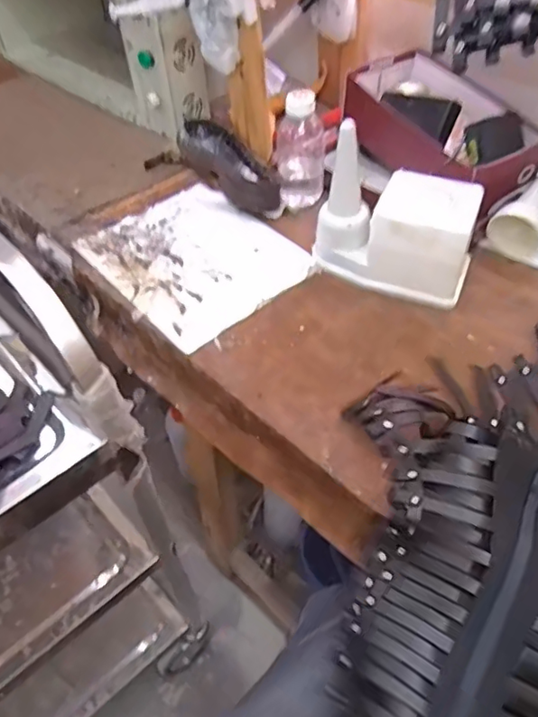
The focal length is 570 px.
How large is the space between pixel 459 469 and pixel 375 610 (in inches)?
5.76

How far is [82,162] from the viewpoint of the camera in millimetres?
956

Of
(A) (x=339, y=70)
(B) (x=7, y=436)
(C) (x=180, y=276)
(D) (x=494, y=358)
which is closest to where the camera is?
(B) (x=7, y=436)

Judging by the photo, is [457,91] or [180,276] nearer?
[180,276]

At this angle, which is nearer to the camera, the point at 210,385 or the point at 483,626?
the point at 483,626

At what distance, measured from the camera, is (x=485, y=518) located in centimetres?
49.5

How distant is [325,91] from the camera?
103.7 cm

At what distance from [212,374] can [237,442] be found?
8.9cm

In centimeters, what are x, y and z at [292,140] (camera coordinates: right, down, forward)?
(3.4, -31.8, 82.9)

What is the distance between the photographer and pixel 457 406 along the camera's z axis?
1.895 ft

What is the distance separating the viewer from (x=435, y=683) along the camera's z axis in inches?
17.77

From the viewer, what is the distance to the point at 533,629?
17.97 inches

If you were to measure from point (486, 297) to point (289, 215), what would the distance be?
307mm

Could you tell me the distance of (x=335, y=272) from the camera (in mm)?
763

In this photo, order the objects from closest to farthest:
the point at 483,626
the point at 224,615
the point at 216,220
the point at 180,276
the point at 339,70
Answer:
1. the point at 483,626
2. the point at 180,276
3. the point at 216,220
4. the point at 339,70
5. the point at 224,615

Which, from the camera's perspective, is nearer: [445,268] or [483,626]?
[483,626]

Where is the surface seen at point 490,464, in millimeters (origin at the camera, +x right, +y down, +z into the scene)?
(198, 95, 506)

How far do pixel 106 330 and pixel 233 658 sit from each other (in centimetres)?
70.4

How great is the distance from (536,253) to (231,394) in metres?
0.45

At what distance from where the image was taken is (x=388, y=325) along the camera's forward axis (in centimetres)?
68.9

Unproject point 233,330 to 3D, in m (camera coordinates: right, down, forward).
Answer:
(-0.044, -0.034, 0.700)

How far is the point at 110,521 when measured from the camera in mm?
805

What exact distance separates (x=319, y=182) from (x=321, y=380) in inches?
13.65
